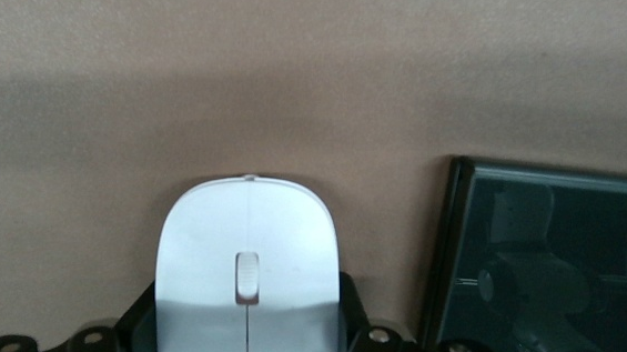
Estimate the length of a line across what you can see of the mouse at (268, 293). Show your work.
True span ≈ 5.4 cm
Edges: (155, 293), (339, 293)
Span in the image = 339 - 155 = 184 px
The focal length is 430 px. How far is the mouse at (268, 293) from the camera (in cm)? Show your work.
Distance = focal length · true span / span in the image = 430 · 5.4 / 184 = 12.6 cm
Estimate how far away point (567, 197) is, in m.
0.133
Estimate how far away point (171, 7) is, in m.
0.130
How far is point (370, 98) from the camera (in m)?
0.136
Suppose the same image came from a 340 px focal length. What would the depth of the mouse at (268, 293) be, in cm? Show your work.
Distance = focal length · true span / span in the image = 340 · 5.4 / 184 = 10.0 cm
